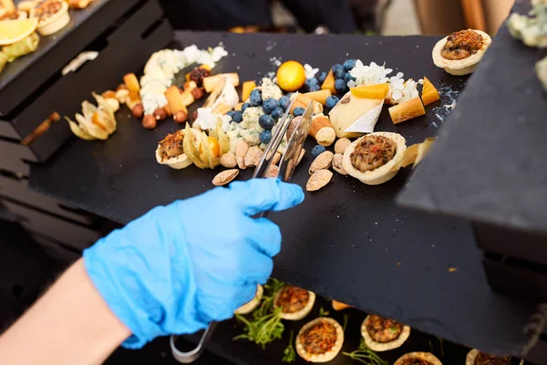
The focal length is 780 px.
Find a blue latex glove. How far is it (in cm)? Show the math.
Location: (190, 259)
Endpoints: (108, 303), (303, 195)
Apparent size = √((303 - 108)² + (303 - 195)²) = 223 px
True size ≈ 15.6 cm
Distance from the camera = focal length · true size / apparent size = 780 · 15.6 / 223 = 54.6 cm
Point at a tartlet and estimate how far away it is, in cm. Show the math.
Location: (375, 157)
Endpoints: (345, 170), (406, 143)
Apparent size = √((406 - 345)² + (170 - 143)²) = 67 px
True size ≈ 5.0 cm
Distance from the camera = focal length · true size / apparent size = 780 · 5.0 / 67 = 58.2 cm
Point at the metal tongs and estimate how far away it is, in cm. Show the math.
Location: (261, 173)
Endpoints: (184, 363), (310, 102)
Apparent size = √((310 - 184)² + (363 - 102)²) = 290 px
True size ≈ 22.5 cm
Distance from the camera = focal length · true size / apparent size = 780 · 22.5 / 290 = 60.5 cm
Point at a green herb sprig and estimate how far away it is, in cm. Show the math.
Location: (263, 318)
Endpoints: (254, 342), (278, 281)
Apparent size = √((278 - 254)² + (342 - 281)²) = 66 px
True size ≈ 5.9 cm
Distance from the camera = focal length · true size / apparent size = 780 · 5.9 / 66 = 69.7 cm
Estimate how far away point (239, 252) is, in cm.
54.0
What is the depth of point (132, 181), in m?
0.697
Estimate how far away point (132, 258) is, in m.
0.545
